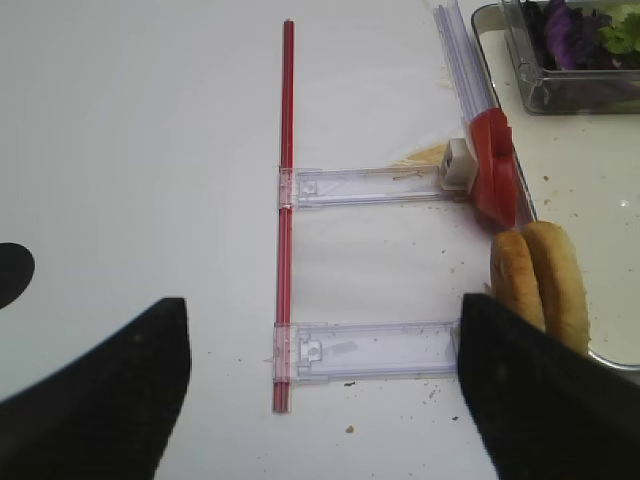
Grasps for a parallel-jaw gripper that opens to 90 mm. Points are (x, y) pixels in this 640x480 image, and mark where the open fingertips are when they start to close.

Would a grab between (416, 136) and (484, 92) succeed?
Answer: No

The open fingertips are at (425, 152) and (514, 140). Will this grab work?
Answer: Yes

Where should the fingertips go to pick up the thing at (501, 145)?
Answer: [[436, 175], [518, 142]]

